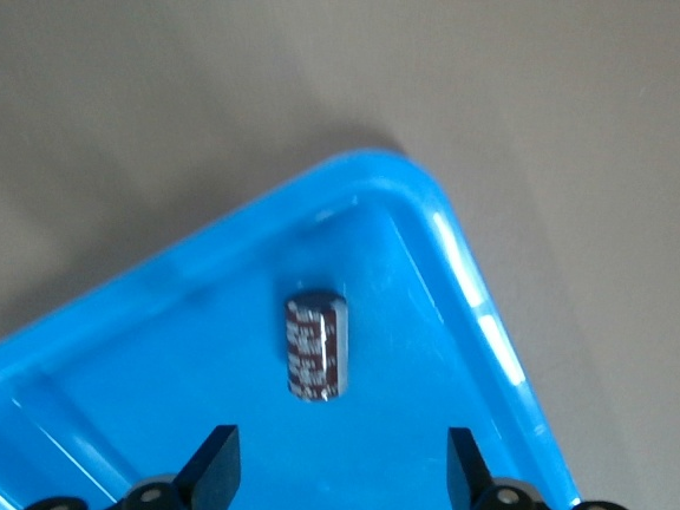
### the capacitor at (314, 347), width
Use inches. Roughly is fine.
1

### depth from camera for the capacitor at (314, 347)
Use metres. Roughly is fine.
0.21

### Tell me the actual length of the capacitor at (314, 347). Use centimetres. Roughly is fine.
5

